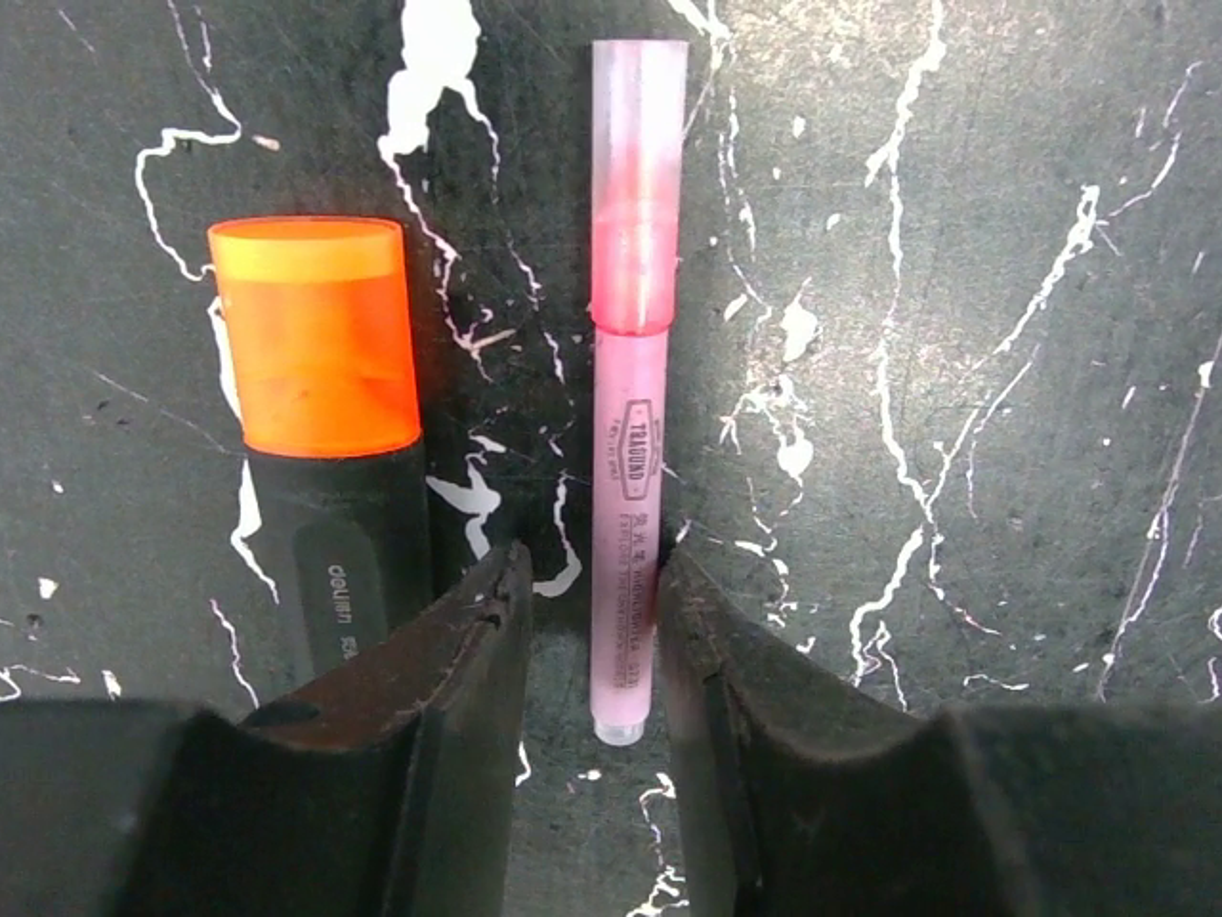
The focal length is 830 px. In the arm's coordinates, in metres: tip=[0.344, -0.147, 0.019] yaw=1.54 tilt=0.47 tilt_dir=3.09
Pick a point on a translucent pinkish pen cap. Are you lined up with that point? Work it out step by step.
Translucent pinkish pen cap: at (638, 96)
Going straight down, the gripper lands at: (590, 564)
Error right in the picture ≈ 0.007 m
Error up in the picture ≈ 0.077 m
Picture right, in the arm's axes = (cos(yaw), sin(yaw)) = (cos(1.54), sin(1.54)) = (0.031, 1.000)
Picture up, in the arm's axes = (-sin(yaw), cos(yaw)) = (-1.000, 0.031)
Move = error right × picture right + error up × picture up = 0.007 × (0.031, 1.000) + 0.077 × (-1.000, 0.031) = (-0.077, 0.009) m
Target = tip + move = (0.344, -0.147) + (-0.077, 0.009) = (0.267, -0.138) m
Distance to move = √((-0.077)² + 0.009²) = 0.078 m
Lined up (within 0.02 m)? 0.078 ≥ 0.02, so no
